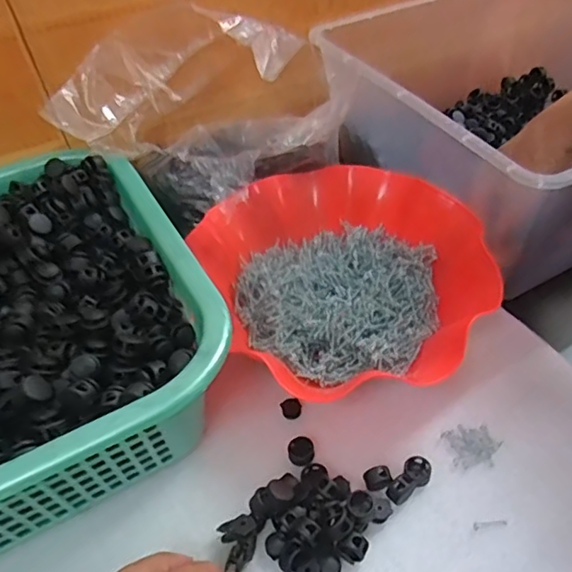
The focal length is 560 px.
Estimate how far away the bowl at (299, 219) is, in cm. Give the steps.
Edge pixels: (200, 265), (498, 265)
Actual size ≈ 22.8 cm
Size in the image = 498 − 200 = 298 px
Depth = focal length × actual size ÷ size in the image = 560 × 22.8 ÷ 298 = 42.8 cm
